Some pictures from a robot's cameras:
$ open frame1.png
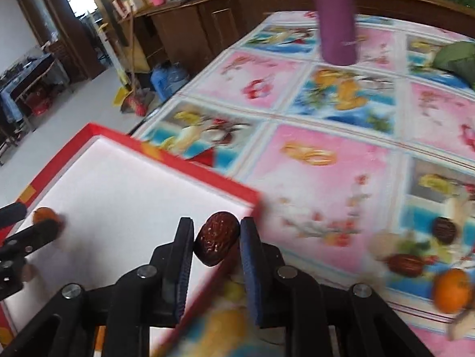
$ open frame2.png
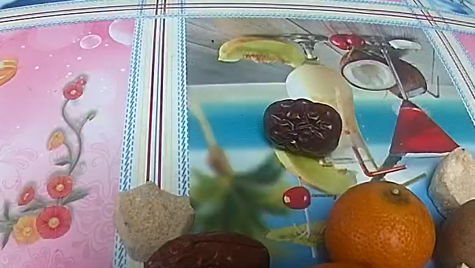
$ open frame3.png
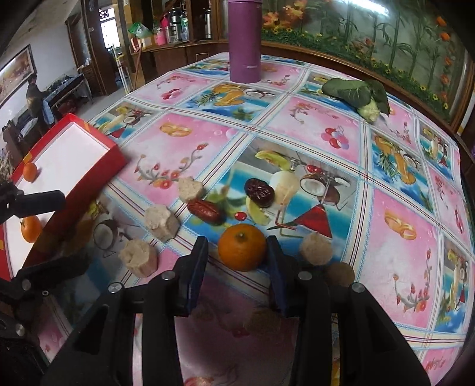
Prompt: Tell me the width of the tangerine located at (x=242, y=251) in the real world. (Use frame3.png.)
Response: 1.2 inches.

